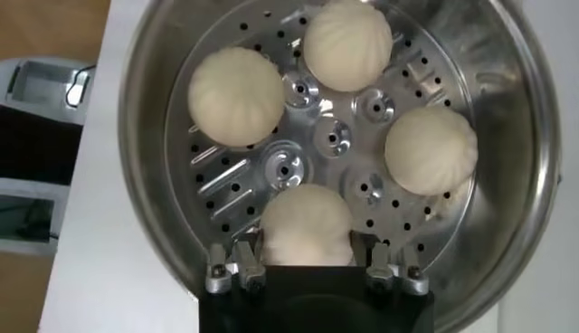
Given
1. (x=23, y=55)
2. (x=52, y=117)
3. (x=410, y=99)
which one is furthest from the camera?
(x=23, y=55)

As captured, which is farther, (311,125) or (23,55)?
(23,55)

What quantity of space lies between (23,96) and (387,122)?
114.8 centimetres

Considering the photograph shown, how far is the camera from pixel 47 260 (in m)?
1.027

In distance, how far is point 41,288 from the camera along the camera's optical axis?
3.335ft

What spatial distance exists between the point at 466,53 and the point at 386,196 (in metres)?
0.141

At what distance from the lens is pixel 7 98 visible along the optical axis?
2.937 feet

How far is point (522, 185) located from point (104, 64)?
0.474 meters

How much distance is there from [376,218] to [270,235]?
0.097 m

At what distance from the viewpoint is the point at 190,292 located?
16.9cm

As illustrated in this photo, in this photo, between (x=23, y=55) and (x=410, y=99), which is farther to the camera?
(x=23, y=55)

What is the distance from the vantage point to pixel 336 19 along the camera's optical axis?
0.729 ft

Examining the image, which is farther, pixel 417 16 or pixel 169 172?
pixel 417 16

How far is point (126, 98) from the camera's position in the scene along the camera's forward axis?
6.96 inches

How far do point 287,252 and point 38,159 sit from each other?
2.673 ft

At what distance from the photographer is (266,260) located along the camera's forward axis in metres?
0.215

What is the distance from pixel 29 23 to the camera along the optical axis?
106.9 centimetres

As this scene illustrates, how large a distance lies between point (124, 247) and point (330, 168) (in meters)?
0.284

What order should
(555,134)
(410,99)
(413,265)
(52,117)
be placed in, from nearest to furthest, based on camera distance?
(413,265)
(555,134)
(410,99)
(52,117)

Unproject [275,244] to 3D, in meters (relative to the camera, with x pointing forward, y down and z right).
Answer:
(0.216, 0.056, -0.013)

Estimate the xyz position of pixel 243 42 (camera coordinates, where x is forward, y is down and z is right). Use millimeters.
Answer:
(258, -110, -43)

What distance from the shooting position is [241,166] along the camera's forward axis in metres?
0.247

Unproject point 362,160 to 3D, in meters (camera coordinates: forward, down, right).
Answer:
(0.261, -0.006, 0.061)
